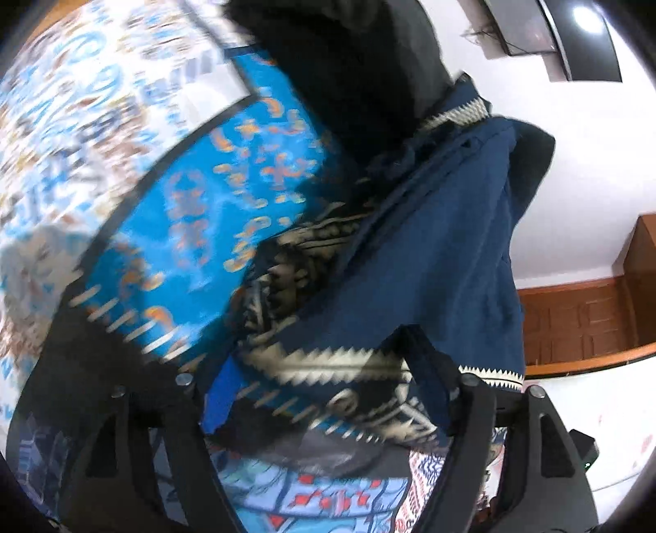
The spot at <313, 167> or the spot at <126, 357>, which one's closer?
the spot at <126, 357>
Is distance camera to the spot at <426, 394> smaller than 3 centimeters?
no
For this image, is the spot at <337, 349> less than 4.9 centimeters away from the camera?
no
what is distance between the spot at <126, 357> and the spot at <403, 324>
11.3 centimeters
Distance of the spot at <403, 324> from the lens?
10.6 centimeters
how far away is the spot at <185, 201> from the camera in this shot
8.3 centimeters
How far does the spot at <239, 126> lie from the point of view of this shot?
10.2 centimeters
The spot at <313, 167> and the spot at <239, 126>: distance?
5.2 centimeters
